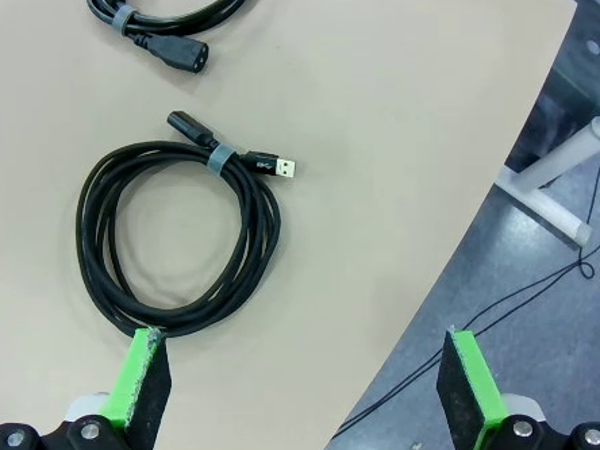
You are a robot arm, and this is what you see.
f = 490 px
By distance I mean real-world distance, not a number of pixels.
need distance the spot at pixel (434, 387) to the spot at pixel (352, 250)
Reply in plain English. In the real scene, the spot at pixel (434, 387) and the spot at pixel (352, 250) are separated by 98.6 centimetres, point to point.
need distance the spot at pixel (250, 225) to the spot at pixel (597, 161)
Reply in plain English. In the real scene, the spot at pixel (250, 225) and the spot at pixel (597, 161) are separated by 133.0 centimetres, point to point.
need distance the spot at pixel (569, 333) to the spot at pixel (393, 269)
Reply in plain English. In the real scene, the spot at pixel (569, 333) and the spot at pixel (393, 269) are separated by 112.0 centimetres, point to point.
What's the depth of the spot at pixel (250, 225) in this frame? Reply in plain English. Seen from the camera, the spot at pixel (250, 225) lies at a depth of 31.0 centimetres.
Of the spot at pixel (393, 269) and the spot at pixel (597, 161), which has the smaller depth? Reply in plain English. The nearer to the camera, of the spot at pixel (393, 269) and the spot at pixel (597, 161), is the spot at pixel (393, 269).
